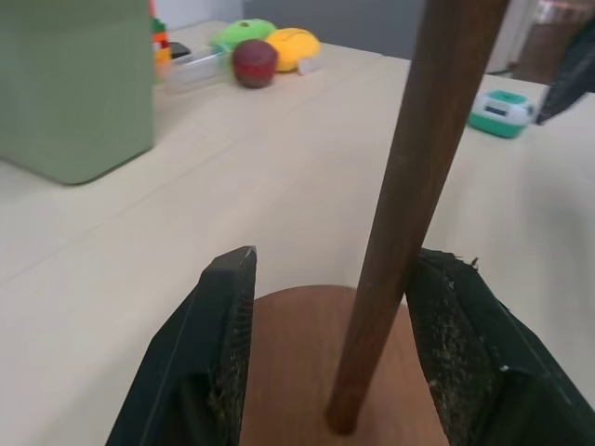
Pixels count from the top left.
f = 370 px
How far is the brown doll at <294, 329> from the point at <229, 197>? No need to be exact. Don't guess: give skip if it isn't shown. skip
